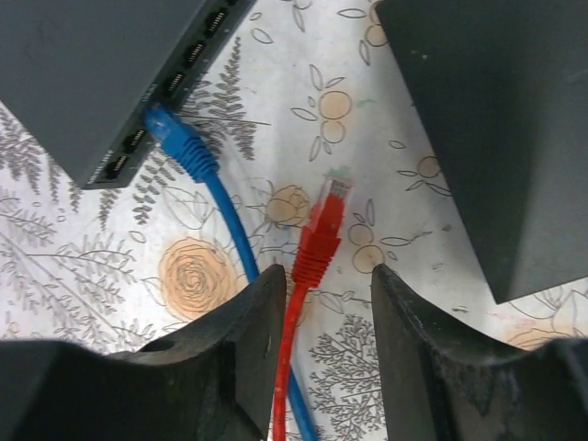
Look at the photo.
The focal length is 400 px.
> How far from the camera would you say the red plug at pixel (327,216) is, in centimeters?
14.7
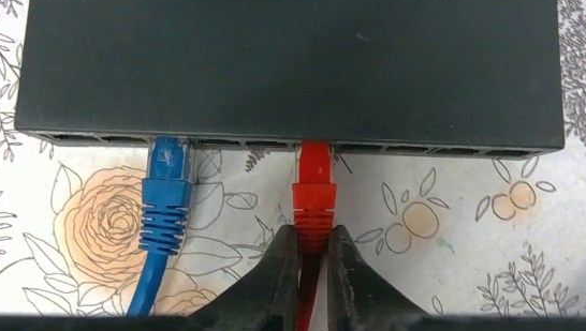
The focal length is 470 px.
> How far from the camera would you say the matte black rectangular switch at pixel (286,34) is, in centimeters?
13.6
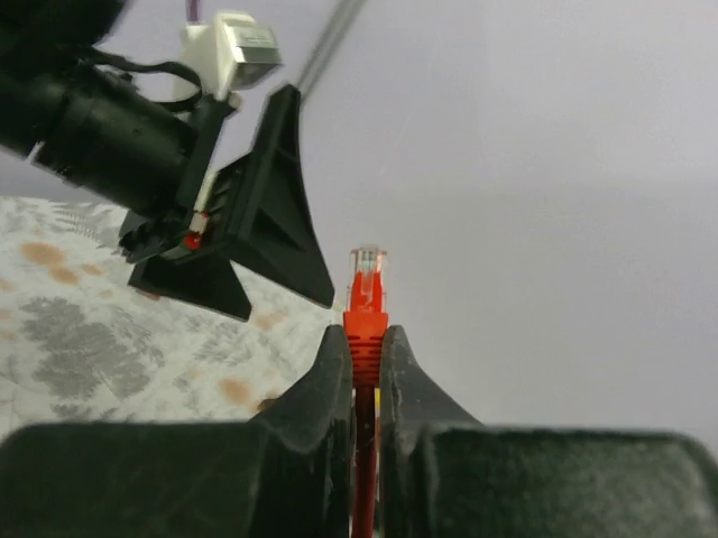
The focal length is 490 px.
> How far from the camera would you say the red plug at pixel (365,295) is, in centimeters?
14.1
